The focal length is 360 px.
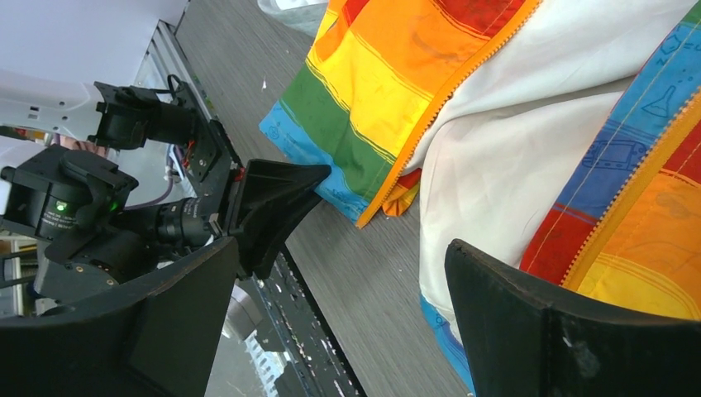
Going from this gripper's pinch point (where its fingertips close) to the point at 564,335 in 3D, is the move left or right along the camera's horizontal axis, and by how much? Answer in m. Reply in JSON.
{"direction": "right", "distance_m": 0.045}

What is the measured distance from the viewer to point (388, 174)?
0.30m

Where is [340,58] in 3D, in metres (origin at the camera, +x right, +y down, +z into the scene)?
(-0.005, -0.135, 0.333)

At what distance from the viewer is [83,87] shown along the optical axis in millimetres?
445

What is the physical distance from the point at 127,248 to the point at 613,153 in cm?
33.5

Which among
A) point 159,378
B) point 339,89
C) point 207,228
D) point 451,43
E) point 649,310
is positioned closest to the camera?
point 159,378

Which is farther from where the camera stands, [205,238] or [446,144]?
[205,238]

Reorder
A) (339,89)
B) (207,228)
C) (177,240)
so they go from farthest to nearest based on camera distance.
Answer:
(339,89) > (177,240) > (207,228)

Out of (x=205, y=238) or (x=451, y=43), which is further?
(x=205, y=238)

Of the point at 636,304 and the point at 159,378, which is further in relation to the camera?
the point at 636,304

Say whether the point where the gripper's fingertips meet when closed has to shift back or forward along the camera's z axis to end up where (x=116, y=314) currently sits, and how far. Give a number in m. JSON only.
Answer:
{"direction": "back", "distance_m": 0.077}

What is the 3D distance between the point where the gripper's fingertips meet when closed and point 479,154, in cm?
12.3

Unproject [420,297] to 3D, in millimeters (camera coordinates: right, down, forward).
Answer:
(61, 78, 294)

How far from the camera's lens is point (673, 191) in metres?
0.18

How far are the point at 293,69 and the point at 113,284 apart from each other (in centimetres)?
31.2

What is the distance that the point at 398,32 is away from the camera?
273 mm

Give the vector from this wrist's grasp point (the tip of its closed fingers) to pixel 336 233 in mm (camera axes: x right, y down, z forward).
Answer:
(-7, 14, 228)

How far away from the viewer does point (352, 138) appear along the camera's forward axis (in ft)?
1.02

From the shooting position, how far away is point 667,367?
0.05m

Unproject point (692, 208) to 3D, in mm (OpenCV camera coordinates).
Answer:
(168, 3, 172)

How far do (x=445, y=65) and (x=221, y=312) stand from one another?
0.22 metres

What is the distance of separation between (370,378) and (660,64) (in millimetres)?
312

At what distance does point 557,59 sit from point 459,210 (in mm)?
106

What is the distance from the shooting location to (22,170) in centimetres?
27.9

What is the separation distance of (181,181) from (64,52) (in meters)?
0.38

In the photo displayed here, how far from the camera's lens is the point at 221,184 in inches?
13.00

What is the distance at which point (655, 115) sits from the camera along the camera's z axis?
0.17m
